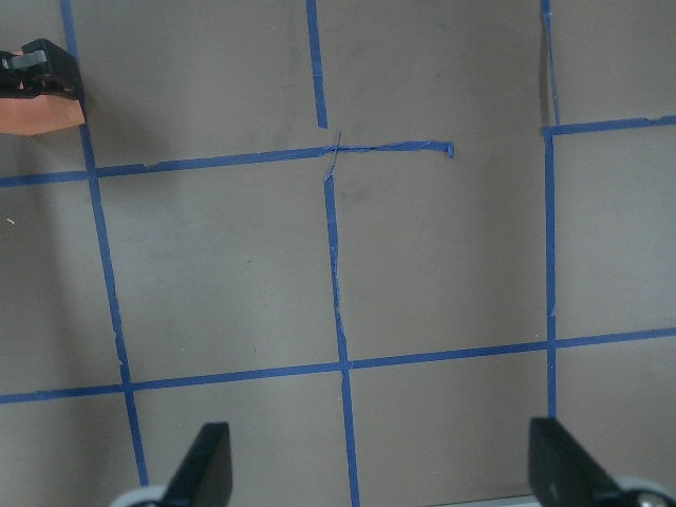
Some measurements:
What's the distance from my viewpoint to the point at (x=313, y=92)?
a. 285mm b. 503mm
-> b
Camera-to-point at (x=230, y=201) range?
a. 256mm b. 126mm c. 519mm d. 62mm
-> c
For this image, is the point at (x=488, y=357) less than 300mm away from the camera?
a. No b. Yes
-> a
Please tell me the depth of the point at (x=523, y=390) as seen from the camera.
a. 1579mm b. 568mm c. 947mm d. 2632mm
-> b
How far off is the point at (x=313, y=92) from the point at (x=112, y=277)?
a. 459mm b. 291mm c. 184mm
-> b
